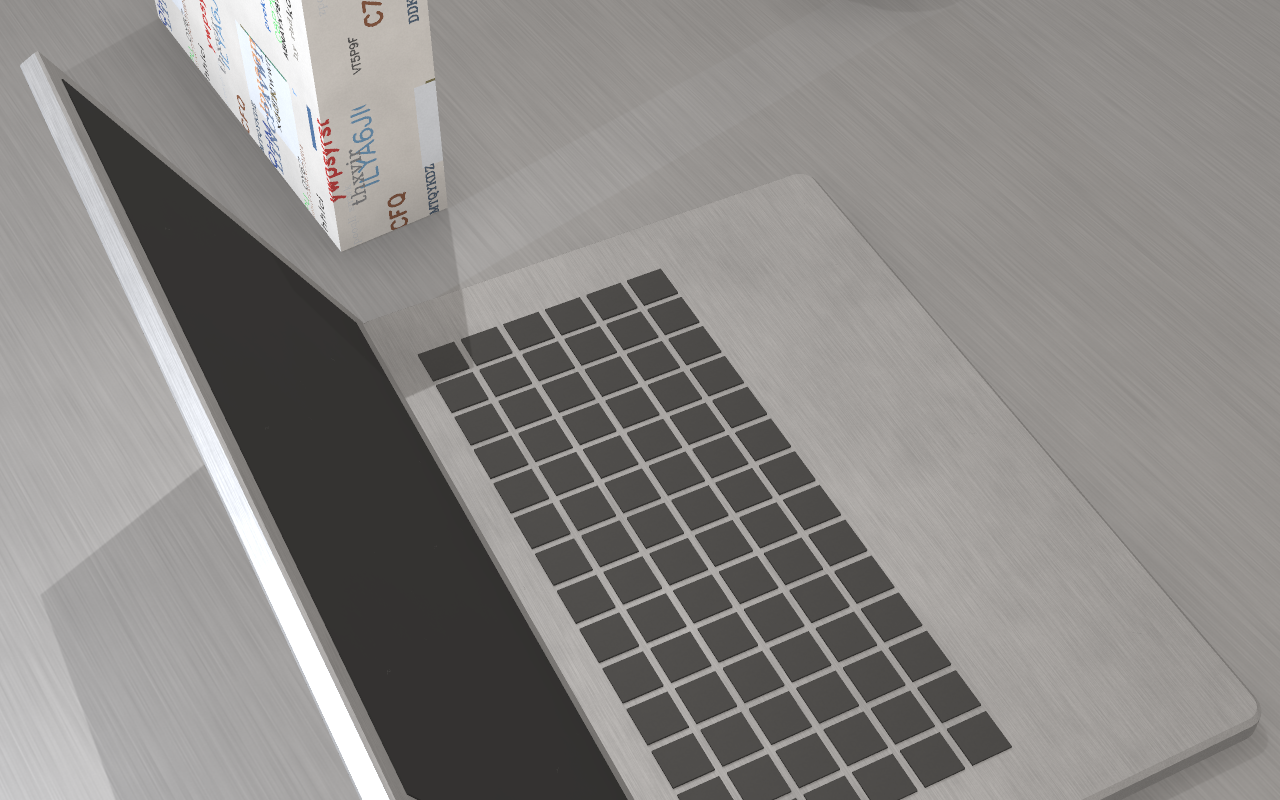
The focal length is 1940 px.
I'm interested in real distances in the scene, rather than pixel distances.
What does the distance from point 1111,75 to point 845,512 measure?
0.32 m

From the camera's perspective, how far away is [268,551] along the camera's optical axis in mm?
505

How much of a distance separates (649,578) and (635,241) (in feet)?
0.59

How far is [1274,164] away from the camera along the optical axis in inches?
34.83

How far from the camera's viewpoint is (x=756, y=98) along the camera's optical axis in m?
0.92

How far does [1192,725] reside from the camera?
670 millimetres

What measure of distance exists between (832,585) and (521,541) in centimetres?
11.7

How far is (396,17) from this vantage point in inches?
30.62

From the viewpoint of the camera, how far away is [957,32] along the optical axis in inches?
37.42

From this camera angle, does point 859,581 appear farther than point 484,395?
No

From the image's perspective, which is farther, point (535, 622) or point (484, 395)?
point (484, 395)

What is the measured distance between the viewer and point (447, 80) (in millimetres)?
926

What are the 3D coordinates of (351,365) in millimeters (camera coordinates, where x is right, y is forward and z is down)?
(-108, 727, -13)

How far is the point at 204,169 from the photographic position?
883 millimetres

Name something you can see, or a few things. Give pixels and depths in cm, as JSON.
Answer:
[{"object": "laptop", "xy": [654, 515], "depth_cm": 73.1}]

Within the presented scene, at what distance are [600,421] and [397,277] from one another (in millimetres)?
130

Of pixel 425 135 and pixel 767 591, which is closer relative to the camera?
pixel 767 591

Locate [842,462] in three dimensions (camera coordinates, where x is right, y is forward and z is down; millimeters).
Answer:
(78, 750, 24)
